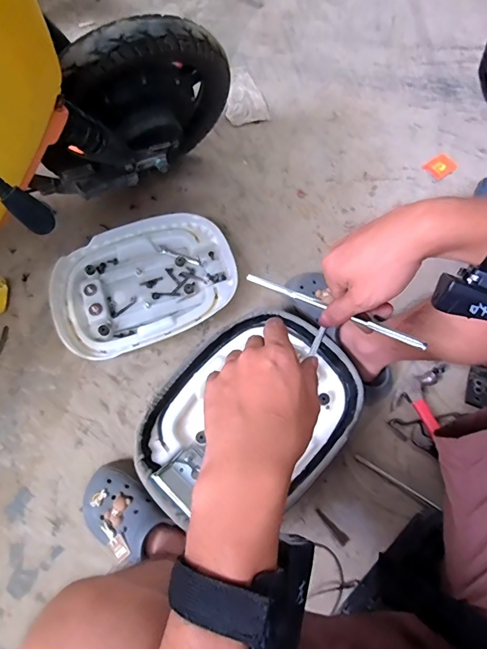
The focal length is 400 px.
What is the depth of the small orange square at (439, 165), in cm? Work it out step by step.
Edges: (428, 174), (452, 159)
Physical size ≈ 6.4 cm
Size in the image = √((452 − 428)² + (174 − 159)²) = 28 px
Distance = focal length × physical size ÷ size in the image = 400 × 6.4 ÷ 28 = 91.4 cm
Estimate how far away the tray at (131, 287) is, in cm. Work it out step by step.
Edges: (52, 319), (233, 254)
Physical size ≈ 38.8 cm
Size in the image = √((233 − 52)² + (319 − 254)²) = 192 px
Distance = focal length × physical size ÷ size in the image = 400 × 38.8 ÷ 192 = 80.8 cm
